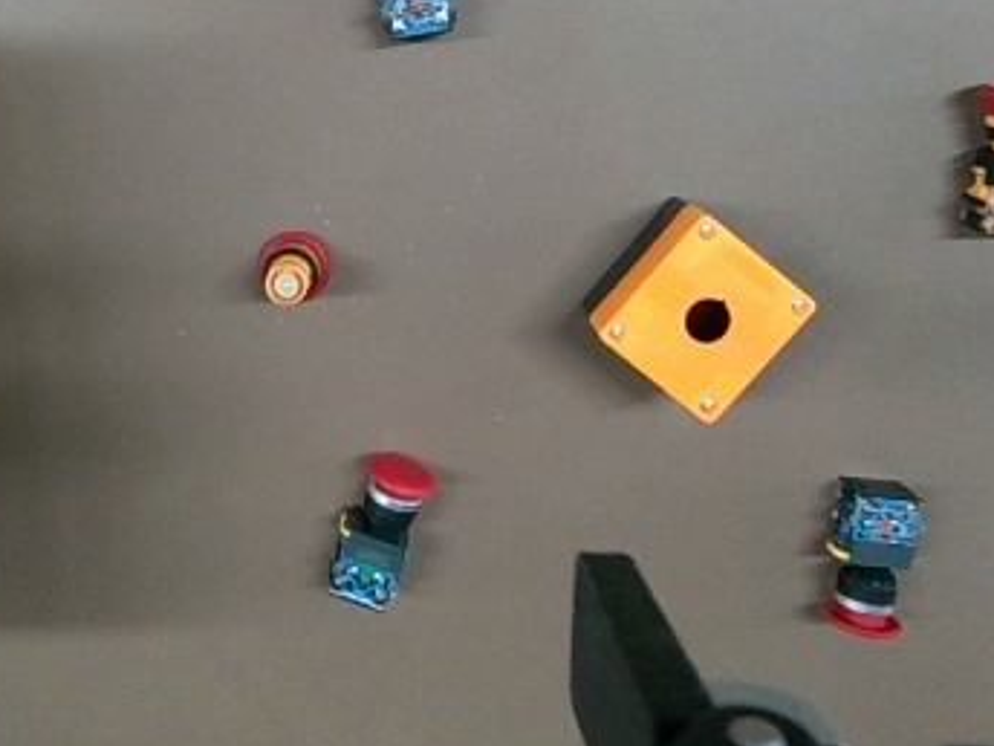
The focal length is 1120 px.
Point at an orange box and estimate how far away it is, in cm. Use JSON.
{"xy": [692, 310], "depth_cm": 53.5}
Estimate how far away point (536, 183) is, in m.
0.585
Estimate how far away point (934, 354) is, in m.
0.587
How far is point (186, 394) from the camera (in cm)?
61.4
